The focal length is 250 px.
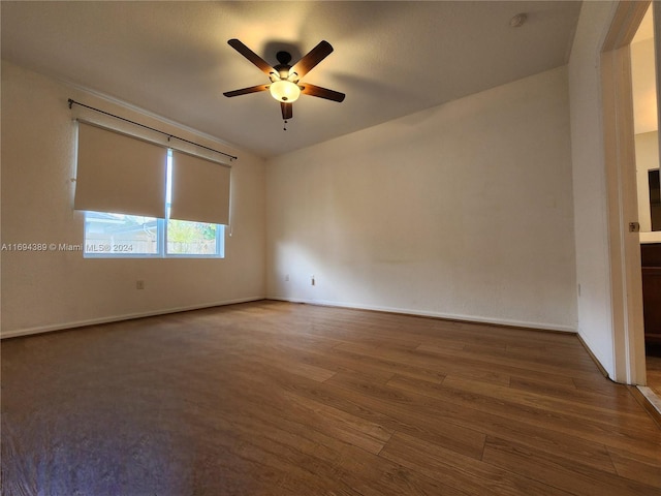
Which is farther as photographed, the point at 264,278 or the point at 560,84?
the point at 264,278

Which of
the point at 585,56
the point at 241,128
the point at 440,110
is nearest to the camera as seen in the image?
the point at 585,56

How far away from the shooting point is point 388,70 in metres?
2.48

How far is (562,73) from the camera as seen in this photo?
7.92ft

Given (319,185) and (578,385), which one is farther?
(319,185)

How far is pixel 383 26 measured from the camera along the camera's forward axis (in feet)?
6.52

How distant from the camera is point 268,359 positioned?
182cm

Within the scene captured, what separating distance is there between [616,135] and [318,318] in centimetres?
284

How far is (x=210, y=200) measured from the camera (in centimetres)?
382

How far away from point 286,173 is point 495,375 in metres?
4.06

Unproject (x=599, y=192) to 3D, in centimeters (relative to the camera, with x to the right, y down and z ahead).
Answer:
(167, -34, 153)

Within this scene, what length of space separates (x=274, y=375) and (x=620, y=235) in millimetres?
2156

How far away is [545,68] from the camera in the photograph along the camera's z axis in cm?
245

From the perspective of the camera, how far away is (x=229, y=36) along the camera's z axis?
2.07 metres

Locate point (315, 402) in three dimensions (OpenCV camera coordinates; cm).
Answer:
(-8, 79, 126)

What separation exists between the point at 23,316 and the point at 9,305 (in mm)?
146

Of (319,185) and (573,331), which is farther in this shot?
(319,185)

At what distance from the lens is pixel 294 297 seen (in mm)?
4297

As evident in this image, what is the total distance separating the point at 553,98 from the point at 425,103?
1232mm

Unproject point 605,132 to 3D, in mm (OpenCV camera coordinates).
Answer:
(1586, -664, 1425)

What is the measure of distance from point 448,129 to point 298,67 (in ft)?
6.38

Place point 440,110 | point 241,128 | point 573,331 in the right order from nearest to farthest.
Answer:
1. point 573,331
2. point 440,110
3. point 241,128

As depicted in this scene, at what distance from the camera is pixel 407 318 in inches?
119
